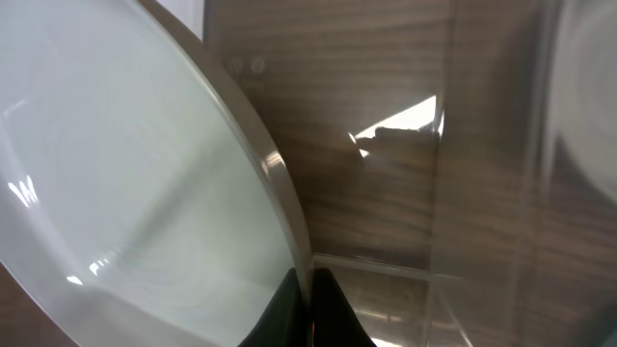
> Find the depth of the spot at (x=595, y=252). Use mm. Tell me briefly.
The camera is 148 millimetres from the spot at (x=595, y=252).
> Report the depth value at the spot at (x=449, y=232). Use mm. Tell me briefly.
I'd estimate 166 millimetres.
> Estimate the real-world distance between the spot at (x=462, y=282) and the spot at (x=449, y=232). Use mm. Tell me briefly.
Around 28 millimetres.
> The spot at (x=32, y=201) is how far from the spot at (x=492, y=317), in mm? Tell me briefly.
approx 250 millimetres
